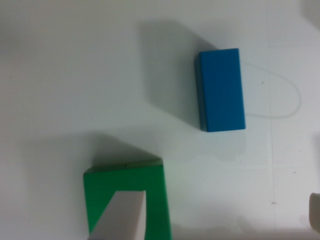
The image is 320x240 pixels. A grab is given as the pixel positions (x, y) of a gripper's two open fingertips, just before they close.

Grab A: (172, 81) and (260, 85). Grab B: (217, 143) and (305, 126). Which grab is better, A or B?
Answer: A

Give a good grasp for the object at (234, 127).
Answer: [[184, 95], [249, 89]]

